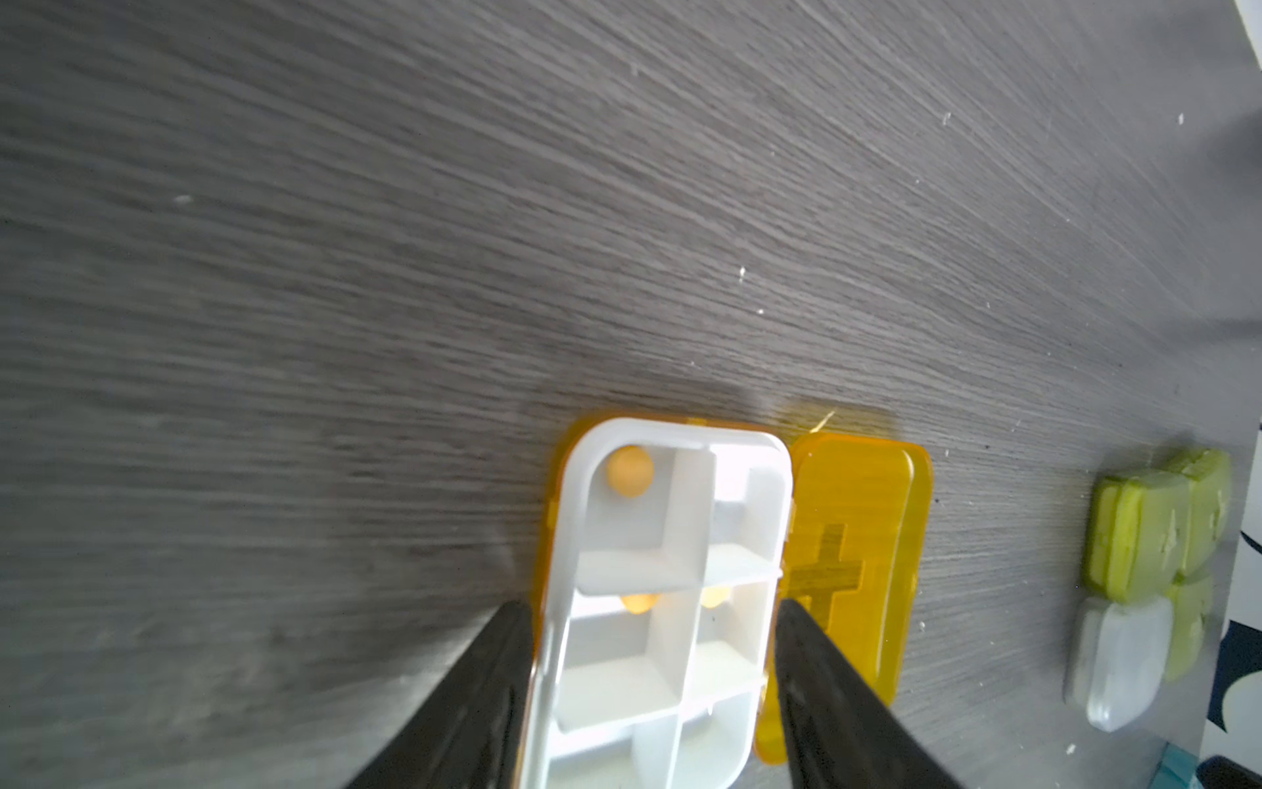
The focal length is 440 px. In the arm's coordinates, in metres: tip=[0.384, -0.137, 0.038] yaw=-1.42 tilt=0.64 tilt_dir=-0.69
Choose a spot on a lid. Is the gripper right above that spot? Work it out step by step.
Lid: pixel (825, 554)
Going straight down, the gripper lands at: (601, 584)
Error right in the image ≈ 0.076 m
Error up in the image ≈ -0.006 m (as if seen from straight overhead; perspective puts the point's pixel above the landing spot)
Image right, in the arm's axes = (cos(yaw), sin(yaw)) = (cos(-1.42), sin(-1.42)) = (0.150, -0.989)
Image up, in the arm's axes = (-sin(yaw), cos(yaw)) = (0.989, 0.150)
Move = error right * image right + error up * image up = 0.076 * (0.150, -0.989) + (-0.006) * (0.989, 0.150) = (0.005, -0.076) m
Target = tip + move = (0.384, -0.137) + (0.005, -0.076) = (0.389, -0.213) m
Length of the move = sqrt(0.005^2 + (-0.076)^2) = 0.076 m
Lined up (within 0.02 m)? 0.076 >= 0.02, so no
